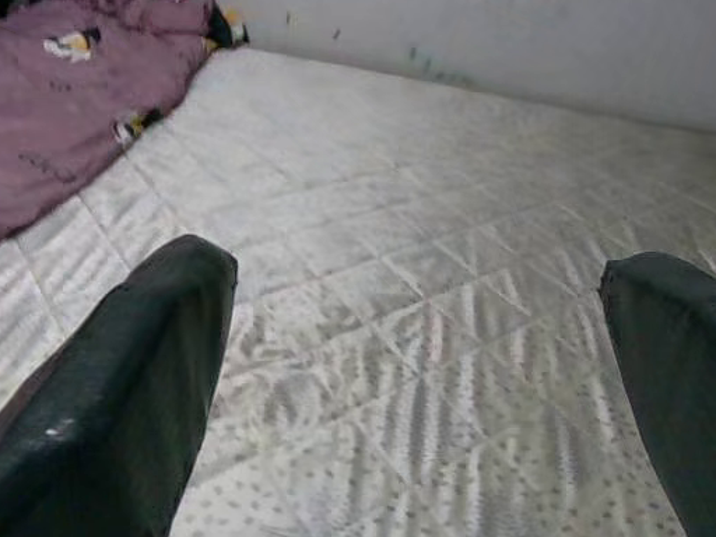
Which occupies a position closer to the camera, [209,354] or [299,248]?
[209,354]

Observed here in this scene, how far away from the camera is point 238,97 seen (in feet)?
3.687

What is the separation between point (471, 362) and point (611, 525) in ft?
0.677

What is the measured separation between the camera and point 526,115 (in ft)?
4.110

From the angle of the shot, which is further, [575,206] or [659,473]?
[575,206]

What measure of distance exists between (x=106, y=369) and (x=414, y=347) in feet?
1.973

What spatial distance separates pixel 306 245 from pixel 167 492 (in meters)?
0.703

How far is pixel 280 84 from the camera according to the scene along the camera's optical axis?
3.946ft

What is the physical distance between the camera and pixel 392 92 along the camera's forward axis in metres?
1.244

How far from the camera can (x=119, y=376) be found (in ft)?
0.206

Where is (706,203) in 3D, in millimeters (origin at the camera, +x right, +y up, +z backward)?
(648, 121, -1030)

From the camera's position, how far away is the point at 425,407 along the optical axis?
588 mm

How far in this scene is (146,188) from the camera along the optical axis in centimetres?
83.5

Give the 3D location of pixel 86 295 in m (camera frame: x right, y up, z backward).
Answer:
(-0.307, -0.030, -0.654)

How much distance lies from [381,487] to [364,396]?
3.92 inches

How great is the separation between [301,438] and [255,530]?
9.4 cm

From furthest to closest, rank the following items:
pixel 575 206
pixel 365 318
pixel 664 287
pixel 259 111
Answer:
pixel 259 111 > pixel 575 206 > pixel 365 318 > pixel 664 287

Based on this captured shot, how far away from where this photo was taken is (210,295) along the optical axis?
0.086m

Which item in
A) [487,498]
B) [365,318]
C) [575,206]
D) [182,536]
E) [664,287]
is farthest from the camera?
[575,206]

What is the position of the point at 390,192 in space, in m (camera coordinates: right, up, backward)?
(0.053, 0.123, -0.916)

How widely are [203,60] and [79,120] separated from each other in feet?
1.282

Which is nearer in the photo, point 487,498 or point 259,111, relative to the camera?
point 487,498

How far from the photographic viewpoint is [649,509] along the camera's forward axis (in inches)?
20.81
